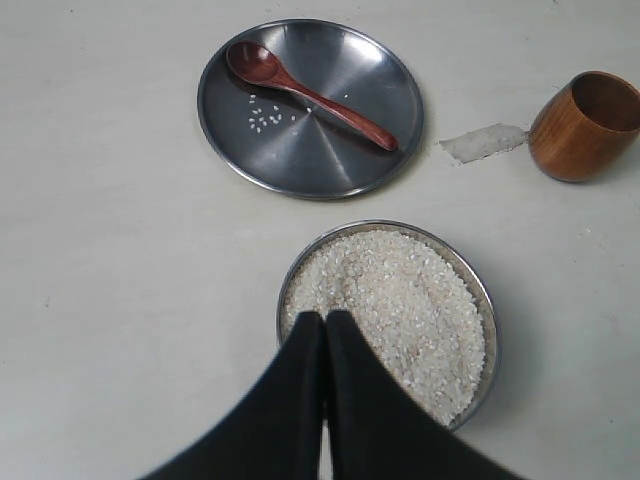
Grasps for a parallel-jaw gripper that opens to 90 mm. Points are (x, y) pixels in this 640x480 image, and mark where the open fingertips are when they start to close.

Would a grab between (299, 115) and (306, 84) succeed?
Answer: Yes

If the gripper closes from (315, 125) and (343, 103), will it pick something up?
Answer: Yes

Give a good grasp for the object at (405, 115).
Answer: [[309, 128], [311, 82]]

